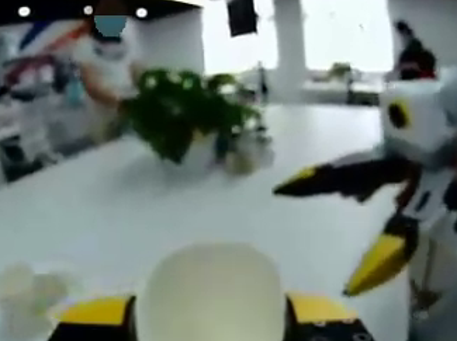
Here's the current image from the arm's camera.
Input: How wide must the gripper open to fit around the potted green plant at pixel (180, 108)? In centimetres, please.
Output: That'd be about 28 cm.
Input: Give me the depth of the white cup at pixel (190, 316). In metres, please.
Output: About 0.11 m.
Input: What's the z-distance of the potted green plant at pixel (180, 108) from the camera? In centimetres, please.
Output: Roughly 73 cm from the viewpoint.
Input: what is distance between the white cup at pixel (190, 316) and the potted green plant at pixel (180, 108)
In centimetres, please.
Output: I'd say 66 cm.
